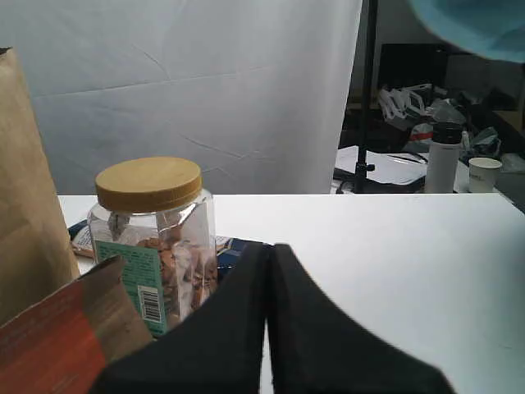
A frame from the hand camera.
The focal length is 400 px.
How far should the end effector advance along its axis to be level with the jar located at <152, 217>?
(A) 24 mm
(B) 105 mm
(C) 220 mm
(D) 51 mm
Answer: C
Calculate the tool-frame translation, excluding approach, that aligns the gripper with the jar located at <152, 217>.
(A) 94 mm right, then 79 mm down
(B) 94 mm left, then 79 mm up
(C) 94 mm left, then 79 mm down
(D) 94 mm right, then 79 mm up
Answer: C
